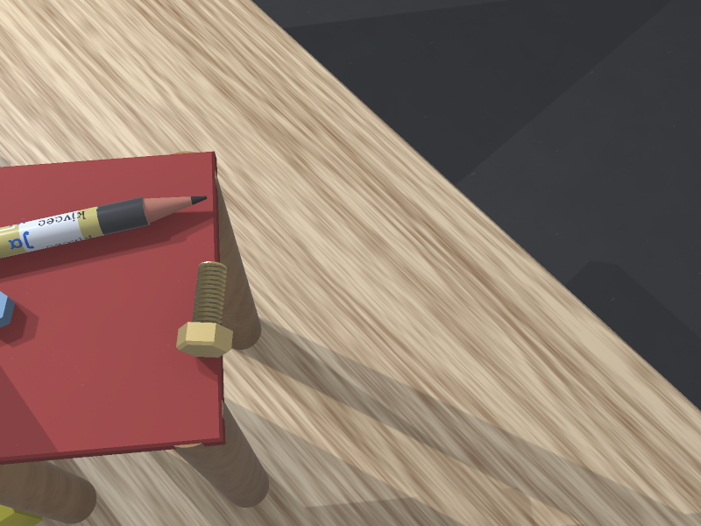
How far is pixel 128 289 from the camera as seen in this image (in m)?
0.278

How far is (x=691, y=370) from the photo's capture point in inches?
44.92

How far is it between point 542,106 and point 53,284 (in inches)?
45.04

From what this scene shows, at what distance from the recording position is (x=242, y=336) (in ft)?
1.427

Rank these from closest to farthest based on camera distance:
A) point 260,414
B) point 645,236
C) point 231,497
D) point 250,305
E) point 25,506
point 25,506
point 231,497
point 250,305
point 260,414
point 645,236

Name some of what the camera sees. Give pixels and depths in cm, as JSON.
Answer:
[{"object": "bolt", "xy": [207, 316], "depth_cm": 26.1}]

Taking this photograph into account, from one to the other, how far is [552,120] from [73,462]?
1047 mm

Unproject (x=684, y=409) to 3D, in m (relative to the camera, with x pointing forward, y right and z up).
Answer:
(0.445, 0.185, -0.081)

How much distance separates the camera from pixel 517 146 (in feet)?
4.203

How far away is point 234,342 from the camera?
443mm

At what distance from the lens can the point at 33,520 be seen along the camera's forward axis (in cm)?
41.0

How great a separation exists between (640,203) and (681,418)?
2.827 feet

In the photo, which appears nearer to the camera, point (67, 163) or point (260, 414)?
point (67, 163)

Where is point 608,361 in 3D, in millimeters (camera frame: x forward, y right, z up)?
(455, 146, -56)

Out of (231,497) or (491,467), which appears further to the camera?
(491,467)

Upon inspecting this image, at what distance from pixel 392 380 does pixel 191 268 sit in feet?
0.647

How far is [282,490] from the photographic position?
1.398 ft

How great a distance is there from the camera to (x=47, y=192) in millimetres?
292
